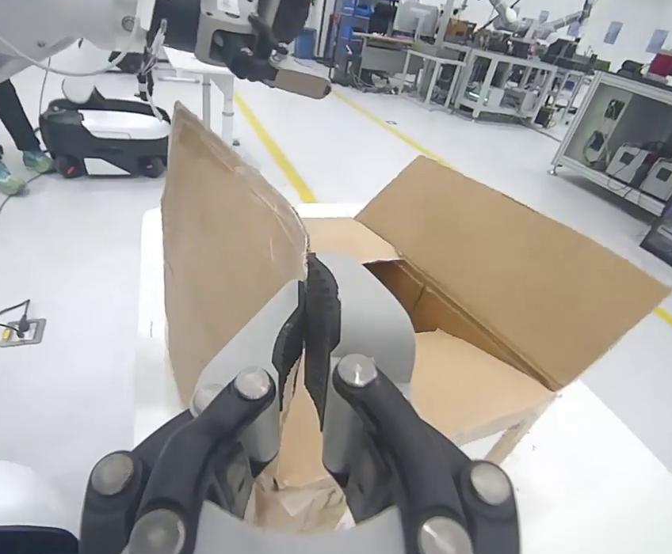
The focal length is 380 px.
Question: How far from the camera would you say pixel (666, 551) is in centimeters?
Answer: 37.2 centimetres

Question: Compute the depth of pixel (638, 430) in camera coordinates. Use centimeters.
Answer: 130.7 centimetres

Question: Tell me the distance from the viewpoint to pixel (558, 274). Use centimeters.
Answer: 32.8 centimetres

Question: Assess if pixel (515, 460) is at a larger distance from the camera than pixel (545, 111). Return a boolean.
Answer: false

